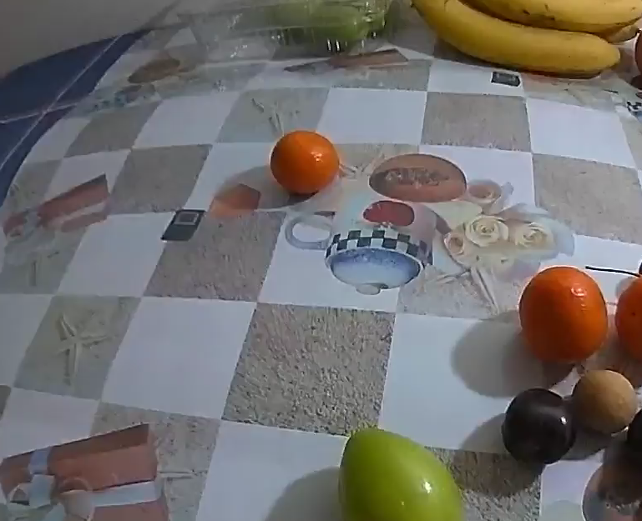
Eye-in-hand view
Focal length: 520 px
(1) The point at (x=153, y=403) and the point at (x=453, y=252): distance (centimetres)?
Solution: 15.9 cm
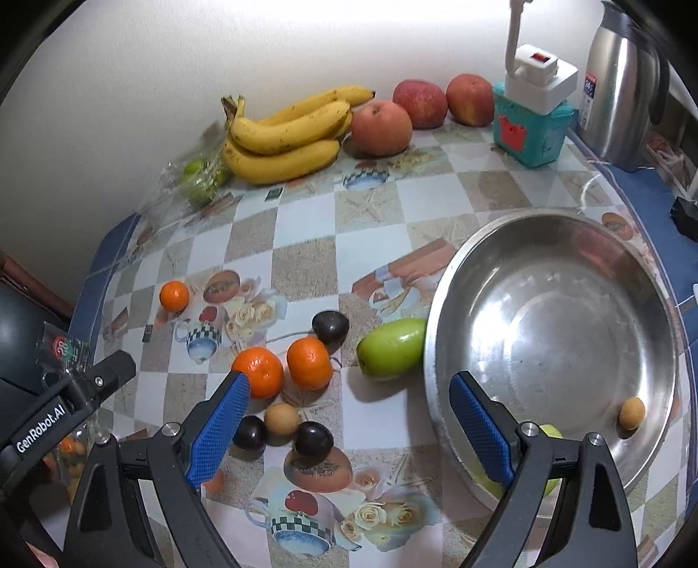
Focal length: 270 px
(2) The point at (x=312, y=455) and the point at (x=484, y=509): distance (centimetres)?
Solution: 12.8 cm
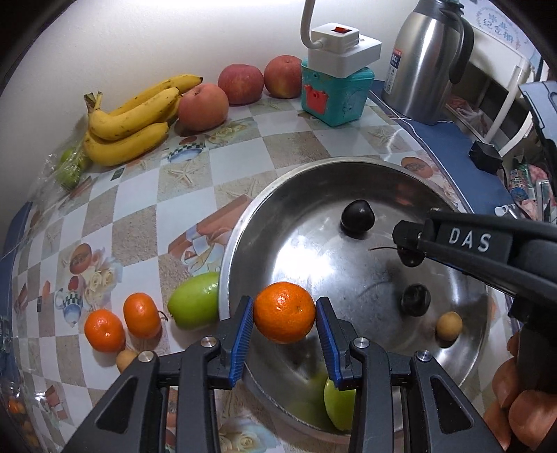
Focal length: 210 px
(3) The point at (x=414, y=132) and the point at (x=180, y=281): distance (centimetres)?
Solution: 37.9 cm
